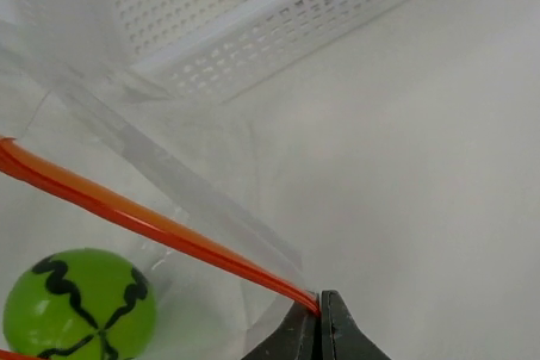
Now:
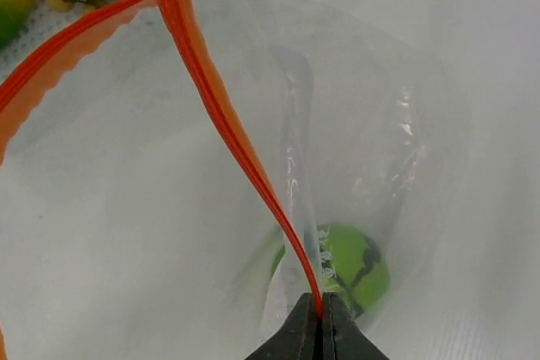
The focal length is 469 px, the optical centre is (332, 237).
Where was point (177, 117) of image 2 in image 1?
[340, 103]
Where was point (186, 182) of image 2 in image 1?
[342, 176]
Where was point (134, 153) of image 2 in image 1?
[287, 138]
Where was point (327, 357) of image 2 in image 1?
on the gripper
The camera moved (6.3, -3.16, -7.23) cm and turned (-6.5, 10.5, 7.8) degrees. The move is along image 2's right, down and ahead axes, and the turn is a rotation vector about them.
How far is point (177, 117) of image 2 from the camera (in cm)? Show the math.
In image 1: (340, 103)
Lens distortion: small
With the camera's turn undone = (340, 103) rotated by (6.5, -10.5, -7.8) degrees = (229, 46)
Shift in y = 46 - 117 = -71 px
Pixels from centre = 46 - 237 = -191 px
Depth = (focal length × move down - pixels from centre × move ahead) / shift = (469 × (-3.16) - (-191) × (-7.23)) / (-71) = (-1482.04 - 1380.93) / (-71) = -2862.97 / (-71) = 40.3 cm
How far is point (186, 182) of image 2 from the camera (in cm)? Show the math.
In image 1: (342, 176)
Lens distortion: small
With the camera's turn undone = (342, 176) rotated by (6.5, -10.5, -7.8) degrees = (242, 125)
Shift in y = 125 - 182 = -57 px
Pixels from centre = 125 - 237 = -112 px
Depth = (focal length × move down - pixels from centre × move ahead) / shift = (469 × (-3.16) - (-112) × (-7.23)) / (-57) = (-1482.04 - 809.76) / (-57) = -2291.8 / (-57) = 40.2 cm
